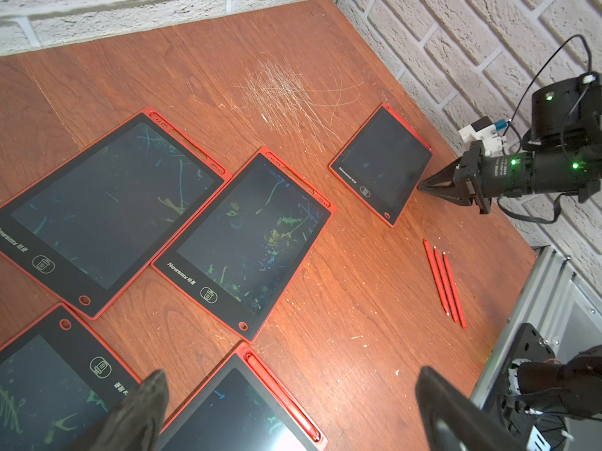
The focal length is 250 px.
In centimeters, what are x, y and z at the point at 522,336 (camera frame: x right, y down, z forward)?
(36.3, 17.0, 41.8)

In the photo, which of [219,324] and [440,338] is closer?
[219,324]

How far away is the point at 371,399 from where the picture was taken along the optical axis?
314 mm

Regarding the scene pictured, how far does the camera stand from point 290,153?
1.313ft

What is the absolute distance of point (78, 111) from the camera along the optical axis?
0.312 meters

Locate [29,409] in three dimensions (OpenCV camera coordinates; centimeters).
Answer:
(-23.6, 14.9, 21.0)

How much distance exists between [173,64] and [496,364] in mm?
657

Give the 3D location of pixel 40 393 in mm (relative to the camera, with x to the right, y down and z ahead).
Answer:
(-231, 139, 215)

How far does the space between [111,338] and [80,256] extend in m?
0.087

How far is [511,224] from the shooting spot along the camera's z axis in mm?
537

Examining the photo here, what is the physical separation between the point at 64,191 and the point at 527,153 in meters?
0.585

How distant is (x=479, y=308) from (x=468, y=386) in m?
0.118

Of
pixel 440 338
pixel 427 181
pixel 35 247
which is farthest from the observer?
pixel 427 181

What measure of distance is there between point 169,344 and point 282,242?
170mm

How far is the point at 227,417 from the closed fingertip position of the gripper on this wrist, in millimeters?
222

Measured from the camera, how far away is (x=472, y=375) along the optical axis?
0.376 m

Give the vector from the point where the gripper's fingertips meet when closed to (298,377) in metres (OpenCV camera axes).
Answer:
(-0.001, 0.115, 0.200)

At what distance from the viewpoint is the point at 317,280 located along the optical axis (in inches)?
13.51

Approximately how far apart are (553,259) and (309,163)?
54.2 cm

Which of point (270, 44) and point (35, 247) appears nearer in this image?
point (35, 247)

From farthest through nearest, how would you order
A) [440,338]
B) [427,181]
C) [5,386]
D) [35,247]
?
[427,181] > [440,338] > [35,247] > [5,386]

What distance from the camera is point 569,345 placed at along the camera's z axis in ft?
1.508

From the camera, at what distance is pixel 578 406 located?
1.024 feet

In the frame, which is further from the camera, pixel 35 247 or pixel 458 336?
pixel 458 336

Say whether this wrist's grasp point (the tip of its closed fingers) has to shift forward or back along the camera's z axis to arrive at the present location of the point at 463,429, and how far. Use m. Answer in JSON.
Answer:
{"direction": "back", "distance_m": 0.025}

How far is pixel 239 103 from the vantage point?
1.312 feet

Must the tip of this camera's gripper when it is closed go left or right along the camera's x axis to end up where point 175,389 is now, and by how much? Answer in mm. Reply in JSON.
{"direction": "left", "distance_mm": 126}
